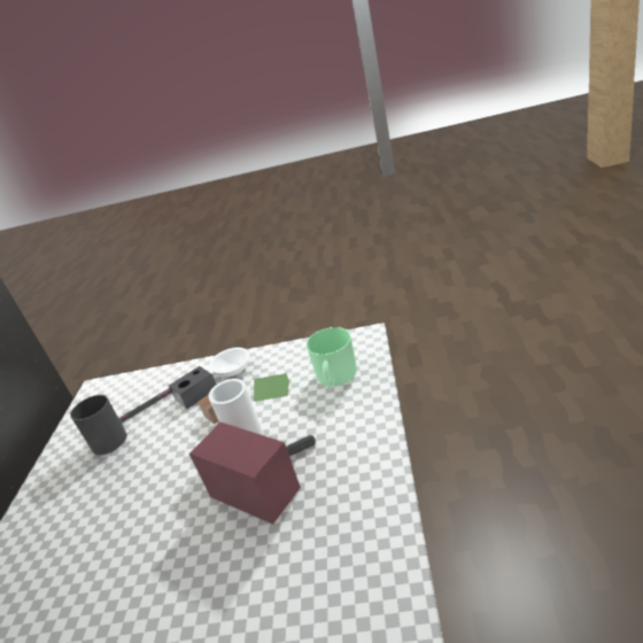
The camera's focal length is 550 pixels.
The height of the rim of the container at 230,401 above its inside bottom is 10.6 cm.
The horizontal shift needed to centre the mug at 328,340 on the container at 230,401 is 21.6 cm.
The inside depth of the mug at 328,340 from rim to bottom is 6.7 cm.
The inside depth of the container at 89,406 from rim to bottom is 8.1 cm.
